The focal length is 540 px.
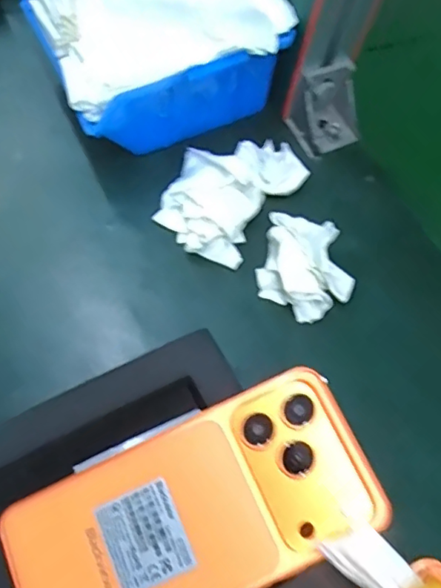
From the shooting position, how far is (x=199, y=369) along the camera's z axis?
0.274 m

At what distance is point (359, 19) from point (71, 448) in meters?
0.290

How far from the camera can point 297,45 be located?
12.85 inches

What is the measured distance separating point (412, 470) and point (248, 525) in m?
0.120

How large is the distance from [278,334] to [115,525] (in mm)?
138

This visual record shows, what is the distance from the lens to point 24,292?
1.034ft

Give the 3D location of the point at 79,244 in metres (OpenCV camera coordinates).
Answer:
(-0.087, -0.031, 0.333)

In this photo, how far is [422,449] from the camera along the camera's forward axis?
31.4cm

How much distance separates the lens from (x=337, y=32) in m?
0.330

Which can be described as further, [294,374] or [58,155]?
[58,155]

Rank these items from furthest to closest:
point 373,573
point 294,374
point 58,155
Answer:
1. point 58,155
2. point 294,374
3. point 373,573

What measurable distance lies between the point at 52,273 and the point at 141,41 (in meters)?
0.145

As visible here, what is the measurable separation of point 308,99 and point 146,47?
0.355 ft

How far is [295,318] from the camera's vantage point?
318 mm

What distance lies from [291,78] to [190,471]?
247 mm

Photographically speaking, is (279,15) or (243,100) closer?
(279,15)

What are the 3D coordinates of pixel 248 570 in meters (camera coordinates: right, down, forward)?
(0.012, 0.118, 0.231)

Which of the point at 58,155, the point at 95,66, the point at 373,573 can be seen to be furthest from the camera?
the point at 58,155

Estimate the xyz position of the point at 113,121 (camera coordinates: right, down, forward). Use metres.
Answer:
(-0.061, -0.099, 0.310)

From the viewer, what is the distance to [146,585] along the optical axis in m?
0.234

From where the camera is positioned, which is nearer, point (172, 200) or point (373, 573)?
point (373, 573)

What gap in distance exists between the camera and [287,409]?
24.8 centimetres

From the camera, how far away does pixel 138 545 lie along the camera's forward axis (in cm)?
23.9
